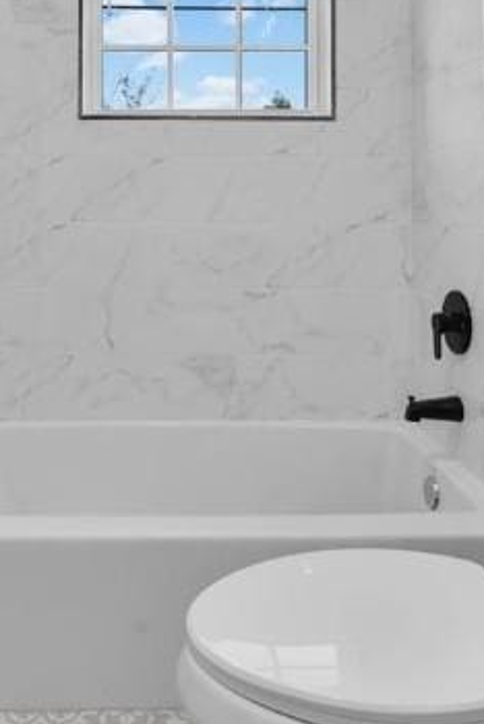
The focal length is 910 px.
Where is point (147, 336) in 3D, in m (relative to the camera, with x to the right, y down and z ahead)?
(-0.29, -0.08, 2.81)

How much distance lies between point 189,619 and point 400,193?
5.87 ft

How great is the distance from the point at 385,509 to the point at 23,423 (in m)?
1.07

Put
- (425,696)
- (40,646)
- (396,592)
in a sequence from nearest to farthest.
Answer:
1. (425,696)
2. (396,592)
3. (40,646)

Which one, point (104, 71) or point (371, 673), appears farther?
point (104, 71)

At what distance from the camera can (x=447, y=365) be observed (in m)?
2.53

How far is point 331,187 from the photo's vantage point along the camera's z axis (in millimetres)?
2778

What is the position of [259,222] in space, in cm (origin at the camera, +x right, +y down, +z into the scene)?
(5, -43, 278)

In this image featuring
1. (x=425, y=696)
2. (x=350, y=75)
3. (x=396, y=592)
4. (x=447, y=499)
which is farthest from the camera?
(x=350, y=75)

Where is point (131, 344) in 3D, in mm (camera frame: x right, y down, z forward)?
(-340, -57, 2809)

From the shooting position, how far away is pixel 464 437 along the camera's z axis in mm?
2439

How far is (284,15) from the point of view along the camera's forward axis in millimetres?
2770

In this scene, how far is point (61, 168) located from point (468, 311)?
1.25 metres

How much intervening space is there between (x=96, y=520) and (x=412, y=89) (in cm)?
160

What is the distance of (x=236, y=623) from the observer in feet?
4.31

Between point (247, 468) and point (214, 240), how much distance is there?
68 centimetres

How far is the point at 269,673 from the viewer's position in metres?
1.21

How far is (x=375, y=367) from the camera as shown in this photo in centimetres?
288

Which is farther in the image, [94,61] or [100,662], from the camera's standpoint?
[94,61]

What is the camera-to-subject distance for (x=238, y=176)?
2.75 m

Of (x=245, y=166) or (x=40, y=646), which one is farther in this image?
(x=245, y=166)

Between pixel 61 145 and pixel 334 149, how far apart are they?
836 mm

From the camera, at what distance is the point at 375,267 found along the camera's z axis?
9.28ft
